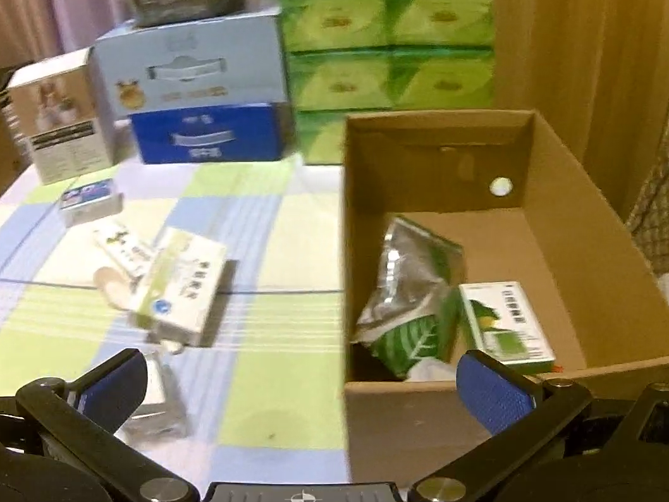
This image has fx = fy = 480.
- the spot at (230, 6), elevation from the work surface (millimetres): 229
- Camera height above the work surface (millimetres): 340
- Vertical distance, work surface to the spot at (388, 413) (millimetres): 115
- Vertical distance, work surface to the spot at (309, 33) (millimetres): 192
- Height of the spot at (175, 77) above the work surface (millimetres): 144
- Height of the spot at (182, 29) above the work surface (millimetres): 211
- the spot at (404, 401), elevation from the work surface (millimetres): 127
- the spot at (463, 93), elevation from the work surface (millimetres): 115
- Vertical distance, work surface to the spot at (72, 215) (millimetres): 16
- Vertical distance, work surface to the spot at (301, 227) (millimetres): 0
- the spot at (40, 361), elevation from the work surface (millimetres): 0
